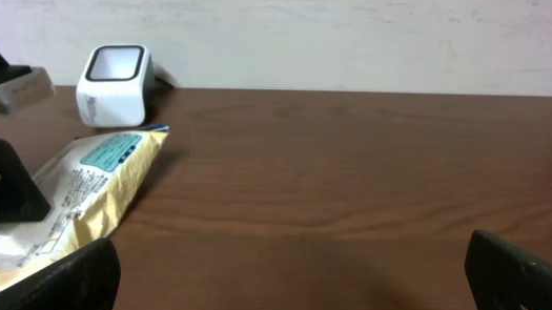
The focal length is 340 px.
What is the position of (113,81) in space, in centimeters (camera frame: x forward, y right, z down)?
(46.7, -22.2, -10.1)

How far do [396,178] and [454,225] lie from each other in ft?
0.27

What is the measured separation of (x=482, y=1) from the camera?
1.692 feet

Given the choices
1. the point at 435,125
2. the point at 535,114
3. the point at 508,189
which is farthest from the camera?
the point at 535,114

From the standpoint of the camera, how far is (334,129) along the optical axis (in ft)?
1.60

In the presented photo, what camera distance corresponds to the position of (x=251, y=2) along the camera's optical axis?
1.738 ft

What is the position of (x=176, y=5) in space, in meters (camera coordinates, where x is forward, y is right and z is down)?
(0.536, -0.158, -0.237)

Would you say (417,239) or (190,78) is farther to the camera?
(190,78)

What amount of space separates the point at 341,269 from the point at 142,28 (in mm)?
489

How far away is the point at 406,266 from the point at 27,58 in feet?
2.20

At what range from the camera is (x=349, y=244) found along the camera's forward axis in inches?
12.27

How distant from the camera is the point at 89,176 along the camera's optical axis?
1.070ft

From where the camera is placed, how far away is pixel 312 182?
387 millimetres

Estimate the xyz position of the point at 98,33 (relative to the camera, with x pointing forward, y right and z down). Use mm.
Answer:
(563, -294, -202)

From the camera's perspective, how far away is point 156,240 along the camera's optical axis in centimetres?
31.7

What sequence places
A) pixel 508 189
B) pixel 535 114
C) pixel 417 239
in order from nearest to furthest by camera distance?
pixel 417 239, pixel 508 189, pixel 535 114

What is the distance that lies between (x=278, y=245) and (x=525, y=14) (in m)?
0.55

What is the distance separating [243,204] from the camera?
1.173 feet

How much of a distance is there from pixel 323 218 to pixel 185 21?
1.307 feet

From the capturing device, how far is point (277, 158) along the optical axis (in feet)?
1.41

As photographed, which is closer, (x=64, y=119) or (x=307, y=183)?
(x=307, y=183)

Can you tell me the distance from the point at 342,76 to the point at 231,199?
33.3cm

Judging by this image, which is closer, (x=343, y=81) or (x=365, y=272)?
(x=365, y=272)
